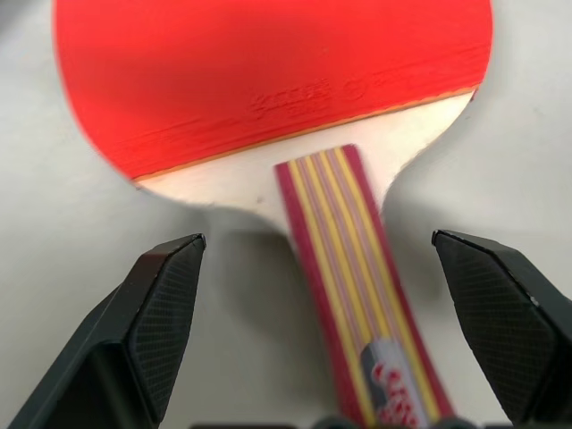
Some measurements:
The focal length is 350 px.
(1) Let me know how far beyond the surface at <409, 320> the surface at <321, 89> sits along the viewing direction.
Solution: 25 mm.
(2) Report the depth value at the surface at <525, 342>.
Solution: The surface at <525, 342> sits about 66 mm away.
(3) What's the range from the camera to the surface at <458, 142>?
Solution: 127 mm, roughly.
(4) Checking: how far is the surface at <469, 305> from my camera right now?
Solution: Maybe 84 mm.
(5) For my depth test, please say which of the surface at <466, 264> and the surface at <444, 189> is the farther object.
Solution: The surface at <444, 189> is further away.
